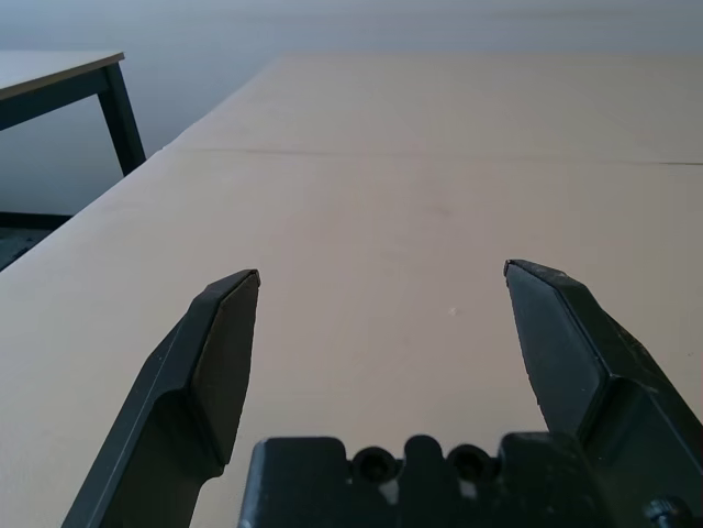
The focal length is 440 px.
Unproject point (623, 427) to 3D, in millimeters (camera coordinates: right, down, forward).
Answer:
(48, 28, 75)

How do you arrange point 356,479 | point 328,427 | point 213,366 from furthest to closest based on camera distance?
point 328,427, point 213,366, point 356,479

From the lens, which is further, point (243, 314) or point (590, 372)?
point (243, 314)

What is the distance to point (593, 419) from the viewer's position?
7.8 centimetres

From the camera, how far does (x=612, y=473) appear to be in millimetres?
78

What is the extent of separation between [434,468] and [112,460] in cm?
4.8

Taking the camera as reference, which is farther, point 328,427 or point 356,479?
point 328,427

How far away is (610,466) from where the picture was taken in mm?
78

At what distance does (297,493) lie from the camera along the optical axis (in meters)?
0.059

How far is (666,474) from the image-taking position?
0.066 meters

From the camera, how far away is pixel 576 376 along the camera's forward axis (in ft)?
0.273

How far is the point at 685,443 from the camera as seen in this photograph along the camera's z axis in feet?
0.207

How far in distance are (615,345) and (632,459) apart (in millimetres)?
19

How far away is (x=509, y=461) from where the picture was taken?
6.1 cm

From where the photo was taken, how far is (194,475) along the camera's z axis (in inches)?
3.38

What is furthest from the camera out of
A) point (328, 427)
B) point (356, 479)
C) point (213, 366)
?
point (328, 427)

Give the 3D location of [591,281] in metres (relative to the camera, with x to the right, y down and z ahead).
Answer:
(0.142, 0.009, 0.255)

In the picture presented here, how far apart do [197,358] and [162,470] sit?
0.065 ft

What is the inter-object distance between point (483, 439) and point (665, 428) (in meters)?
0.108

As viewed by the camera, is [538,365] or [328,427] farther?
[328,427]

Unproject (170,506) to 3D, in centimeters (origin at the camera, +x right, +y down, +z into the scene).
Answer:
(-3.2, 4.3, 7.7)

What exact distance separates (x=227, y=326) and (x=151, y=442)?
0.032 metres

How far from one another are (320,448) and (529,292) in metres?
0.066
